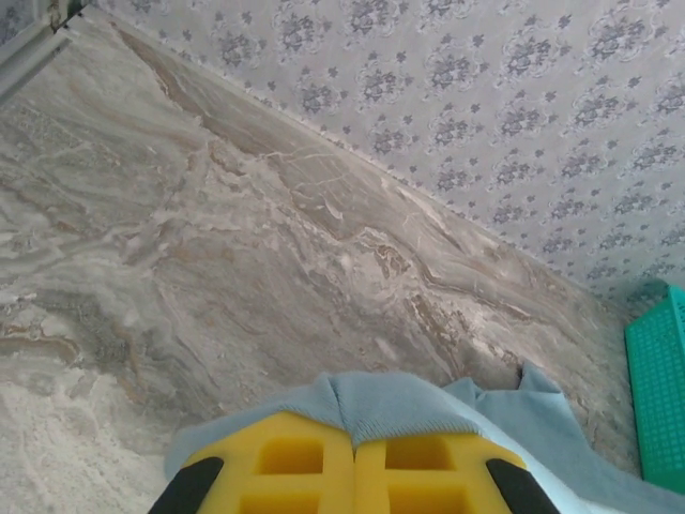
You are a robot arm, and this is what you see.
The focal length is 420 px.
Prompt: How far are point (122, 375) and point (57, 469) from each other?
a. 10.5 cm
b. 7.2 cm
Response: b

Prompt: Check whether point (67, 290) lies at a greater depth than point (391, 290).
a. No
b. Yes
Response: a

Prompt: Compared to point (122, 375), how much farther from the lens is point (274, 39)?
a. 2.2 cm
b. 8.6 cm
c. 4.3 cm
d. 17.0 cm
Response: d

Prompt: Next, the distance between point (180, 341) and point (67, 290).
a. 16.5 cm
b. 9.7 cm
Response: b

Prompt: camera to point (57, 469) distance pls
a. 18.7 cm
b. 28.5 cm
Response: b

